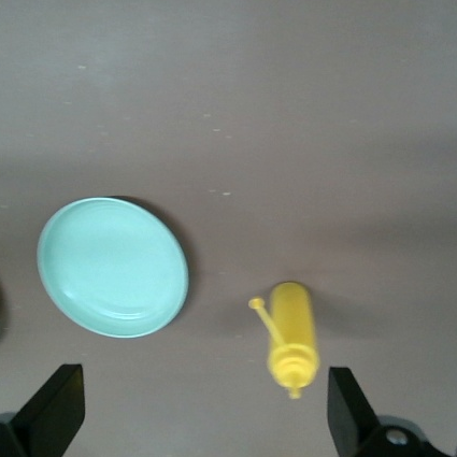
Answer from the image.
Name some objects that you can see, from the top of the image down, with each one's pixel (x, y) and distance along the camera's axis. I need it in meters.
light blue plate: [111, 266], 0.558 m
yellow squeeze bottle: [294, 359], 0.397 m

